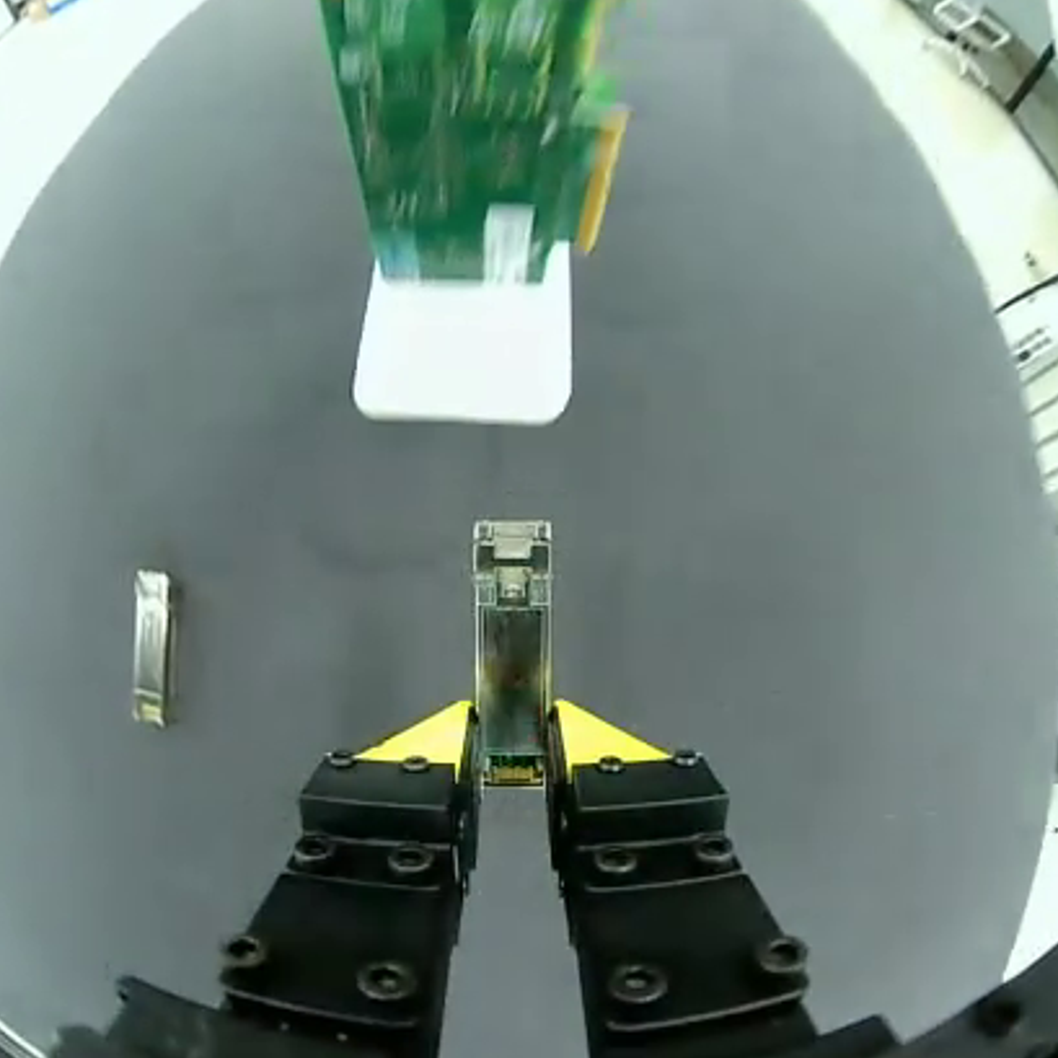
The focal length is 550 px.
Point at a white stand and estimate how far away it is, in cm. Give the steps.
Pixel: (451, 350)
Opposite edges: (363, 333), (570, 333)
Apparent size = 570 − 363 = 207 px
Real size ≈ 8.1 cm
Distance = focal length × real size / apparent size = 550 × 8.1 / 207 = 21.5 cm
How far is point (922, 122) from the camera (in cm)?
32.0
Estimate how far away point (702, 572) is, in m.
0.191
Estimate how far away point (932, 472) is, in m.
0.210
